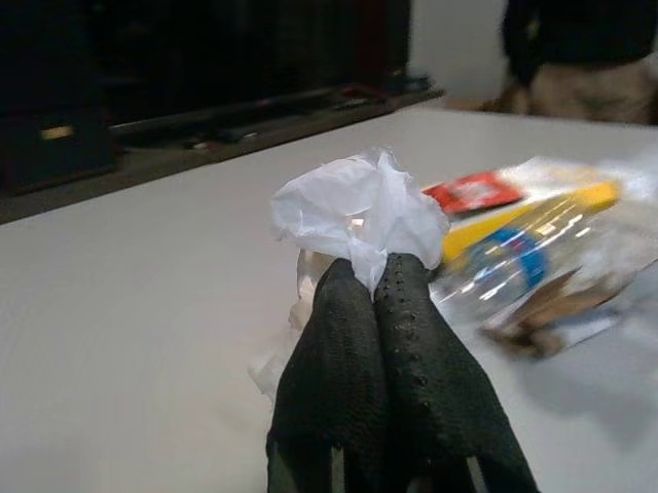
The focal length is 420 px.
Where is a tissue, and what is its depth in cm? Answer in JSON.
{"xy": [355, 211], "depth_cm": 9.8}
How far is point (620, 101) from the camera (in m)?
1.054
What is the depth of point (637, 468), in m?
0.192
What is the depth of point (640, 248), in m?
0.249
